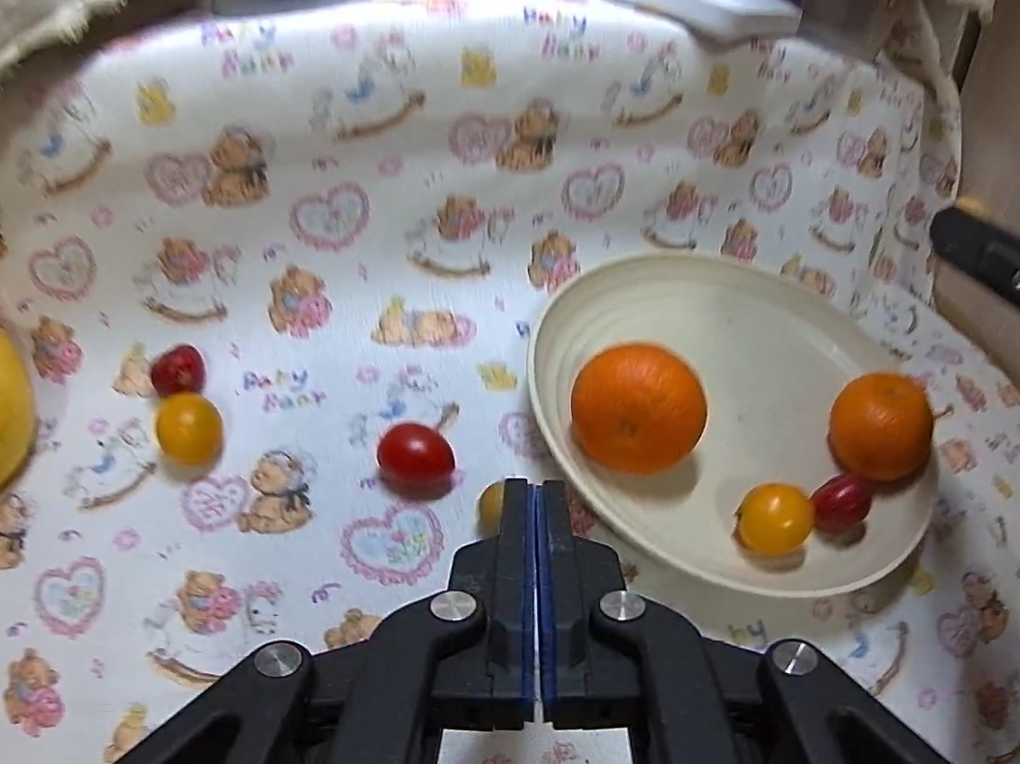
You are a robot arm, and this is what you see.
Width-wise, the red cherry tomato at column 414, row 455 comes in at 0.028 m.
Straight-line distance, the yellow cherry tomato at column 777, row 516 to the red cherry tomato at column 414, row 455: 0.131 m.
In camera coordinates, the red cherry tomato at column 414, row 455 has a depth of 0.193 m.
